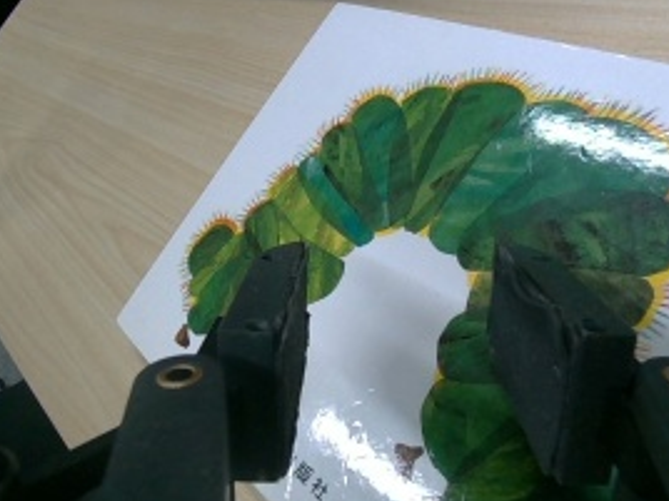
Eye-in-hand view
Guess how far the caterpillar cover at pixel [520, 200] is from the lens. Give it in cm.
approximately 12 centimeters
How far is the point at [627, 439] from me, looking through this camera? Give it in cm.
approximately 7 centimeters
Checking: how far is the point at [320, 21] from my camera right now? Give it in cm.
approximately 21 centimeters
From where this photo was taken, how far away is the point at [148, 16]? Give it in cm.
approximately 29 centimeters
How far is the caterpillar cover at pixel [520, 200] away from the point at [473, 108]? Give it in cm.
approximately 3 centimeters
